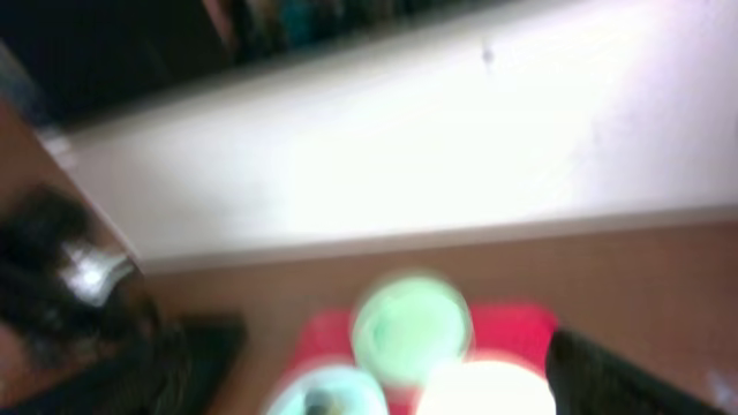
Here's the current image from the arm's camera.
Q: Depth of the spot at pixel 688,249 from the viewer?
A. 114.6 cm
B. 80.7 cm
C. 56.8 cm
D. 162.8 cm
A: C.
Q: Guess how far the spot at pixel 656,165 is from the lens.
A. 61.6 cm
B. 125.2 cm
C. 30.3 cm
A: A.
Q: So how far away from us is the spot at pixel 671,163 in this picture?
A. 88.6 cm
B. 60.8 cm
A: B.
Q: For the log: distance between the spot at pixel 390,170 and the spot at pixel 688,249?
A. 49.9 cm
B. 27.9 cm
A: A.
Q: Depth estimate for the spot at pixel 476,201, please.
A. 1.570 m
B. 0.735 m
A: B.
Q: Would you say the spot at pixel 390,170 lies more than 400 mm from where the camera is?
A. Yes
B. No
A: A.
